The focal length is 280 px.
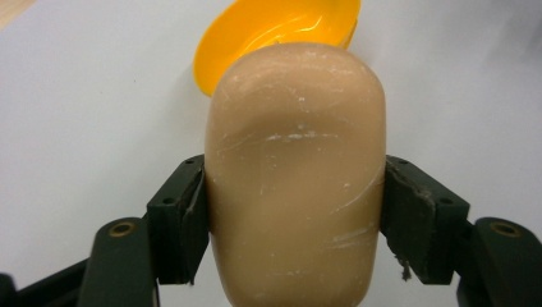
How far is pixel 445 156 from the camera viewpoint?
0.202 m

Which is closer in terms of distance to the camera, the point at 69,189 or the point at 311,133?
the point at 311,133

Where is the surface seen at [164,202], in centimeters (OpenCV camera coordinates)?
(-2.8, 1.3, 7.2)

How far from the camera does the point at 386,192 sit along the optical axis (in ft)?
0.292

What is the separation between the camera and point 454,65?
22.8 cm

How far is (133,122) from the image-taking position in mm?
224

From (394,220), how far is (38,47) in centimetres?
33.0

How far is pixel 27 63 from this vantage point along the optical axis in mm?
252

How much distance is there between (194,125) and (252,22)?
0.090 meters

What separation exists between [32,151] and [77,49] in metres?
0.102

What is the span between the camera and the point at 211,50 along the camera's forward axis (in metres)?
0.192

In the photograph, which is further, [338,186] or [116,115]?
[116,115]

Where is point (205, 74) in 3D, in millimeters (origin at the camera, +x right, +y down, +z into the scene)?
(-44, -53, 185)

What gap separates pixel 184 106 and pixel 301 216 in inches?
6.99

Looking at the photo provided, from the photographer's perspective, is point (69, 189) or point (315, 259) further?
point (69, 189)

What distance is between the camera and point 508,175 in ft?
0.639

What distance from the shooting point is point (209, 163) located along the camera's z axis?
85mm
